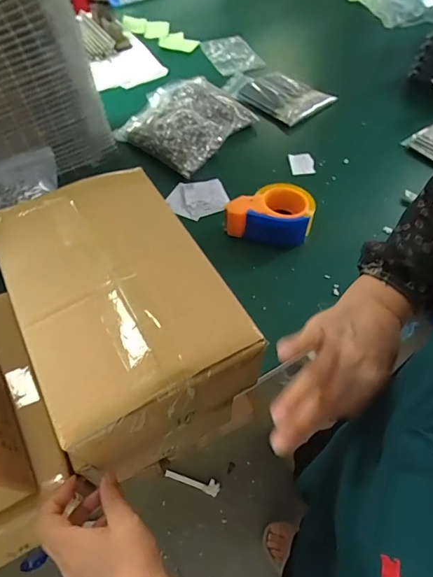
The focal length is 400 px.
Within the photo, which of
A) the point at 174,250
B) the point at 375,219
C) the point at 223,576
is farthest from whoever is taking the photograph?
the point at 223,576

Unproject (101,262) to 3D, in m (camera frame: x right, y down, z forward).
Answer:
(-0.107, -0.024, 0.368)

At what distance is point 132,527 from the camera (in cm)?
31.8

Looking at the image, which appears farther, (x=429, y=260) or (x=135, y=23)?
(x=135, y=23)

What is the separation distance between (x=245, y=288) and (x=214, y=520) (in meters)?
0.79

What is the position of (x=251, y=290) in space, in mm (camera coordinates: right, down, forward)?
(54, 3, 618)

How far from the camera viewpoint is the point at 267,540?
1001 millimetres

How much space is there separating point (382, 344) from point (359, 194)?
0.51 metres

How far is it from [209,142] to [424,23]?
3.118ft

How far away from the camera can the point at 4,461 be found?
32.3 cm

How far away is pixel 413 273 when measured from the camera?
0.32 metres

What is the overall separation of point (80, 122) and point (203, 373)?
63.3 centimetres

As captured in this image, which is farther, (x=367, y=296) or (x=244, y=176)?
(x=244, y=176)

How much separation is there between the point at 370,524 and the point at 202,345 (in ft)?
0.54

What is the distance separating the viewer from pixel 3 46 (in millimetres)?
588

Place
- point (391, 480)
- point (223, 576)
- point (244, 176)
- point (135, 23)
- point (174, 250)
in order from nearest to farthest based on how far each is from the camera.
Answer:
point (391, 480) → point (174, 250) → point (244, 176) → point (223, 576) → point (135, 23)

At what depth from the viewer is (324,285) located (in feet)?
2.05

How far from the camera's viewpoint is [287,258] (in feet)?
2.17

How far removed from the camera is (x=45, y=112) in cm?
69.6

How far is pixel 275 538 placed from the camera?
99.7 centimetres

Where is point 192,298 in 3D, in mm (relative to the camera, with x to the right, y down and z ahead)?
(-21, 9, 345)

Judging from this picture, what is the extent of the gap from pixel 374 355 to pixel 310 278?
0.34 metres

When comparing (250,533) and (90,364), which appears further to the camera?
(250,533)
